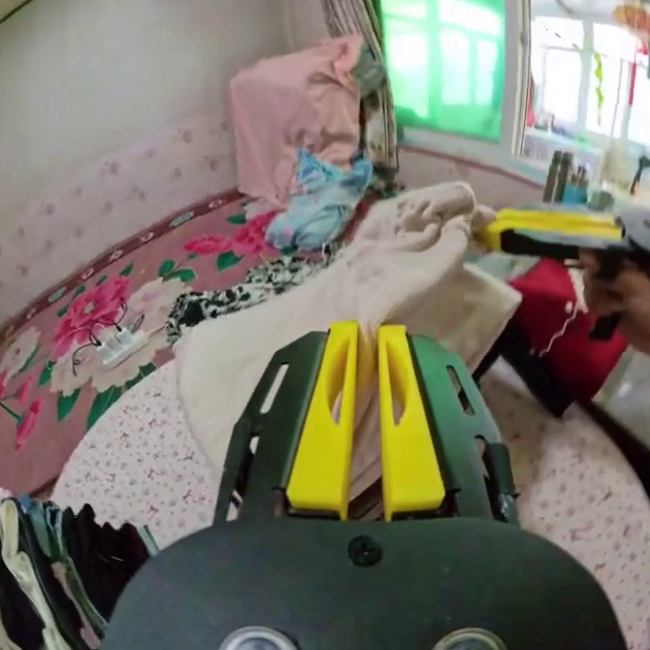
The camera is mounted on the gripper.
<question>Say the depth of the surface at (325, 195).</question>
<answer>1.35 metres.</answer>
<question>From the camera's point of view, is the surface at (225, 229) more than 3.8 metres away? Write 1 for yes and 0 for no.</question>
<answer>0</answer>
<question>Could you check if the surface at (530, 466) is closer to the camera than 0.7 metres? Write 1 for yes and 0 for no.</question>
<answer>1</answer>
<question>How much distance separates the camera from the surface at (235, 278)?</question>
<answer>1.31 metres.</answer>
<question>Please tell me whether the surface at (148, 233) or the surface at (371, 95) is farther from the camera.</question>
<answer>The surface at (148, 233).</answer>
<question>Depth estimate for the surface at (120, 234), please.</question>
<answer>1.97 metres.</answer>
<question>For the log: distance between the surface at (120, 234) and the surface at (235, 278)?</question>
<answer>1.48 metres.</answer>
